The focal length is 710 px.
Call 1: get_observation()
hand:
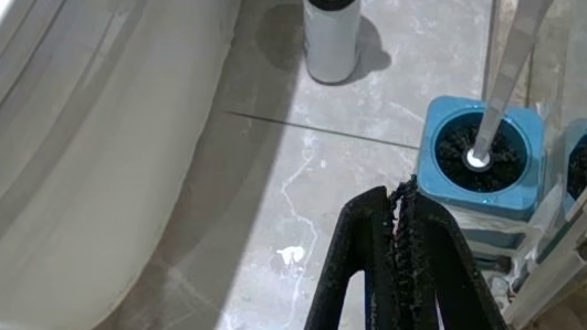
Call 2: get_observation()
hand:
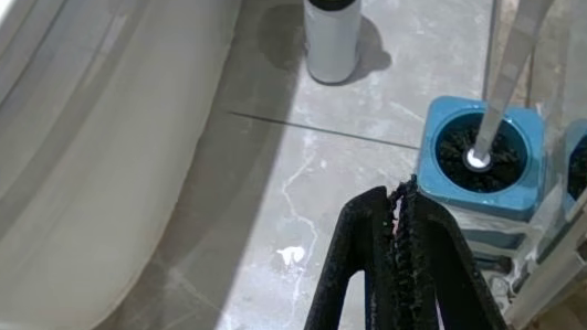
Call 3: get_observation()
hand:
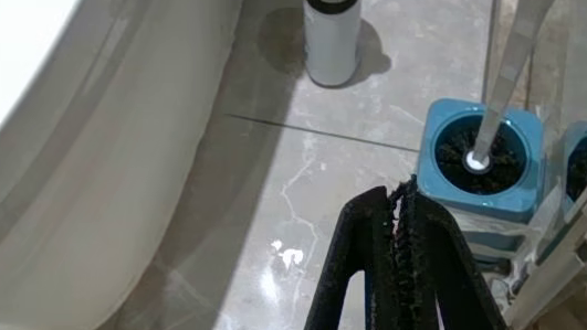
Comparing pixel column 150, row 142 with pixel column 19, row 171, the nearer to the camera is pixel column 19, row 171.
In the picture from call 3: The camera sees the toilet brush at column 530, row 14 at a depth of four hundred twenty-five millimetres.
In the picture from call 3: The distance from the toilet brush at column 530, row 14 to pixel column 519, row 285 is two hundred seventy-two millimetres.
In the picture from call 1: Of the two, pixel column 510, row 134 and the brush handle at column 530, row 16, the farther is pixel column 510, row 134.
